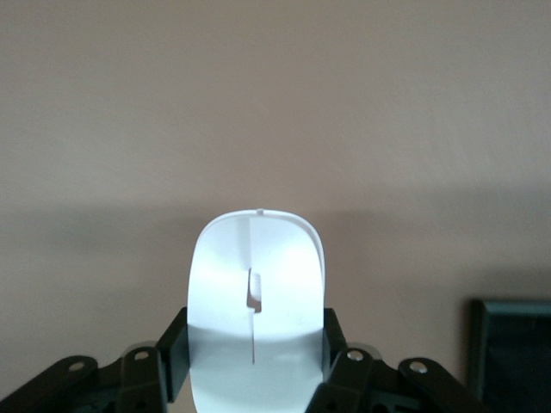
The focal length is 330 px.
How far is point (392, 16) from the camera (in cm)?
20.1
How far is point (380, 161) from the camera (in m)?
0.207
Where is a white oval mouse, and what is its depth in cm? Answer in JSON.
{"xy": [256, 274], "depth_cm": 13.7}
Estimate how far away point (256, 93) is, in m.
0.209
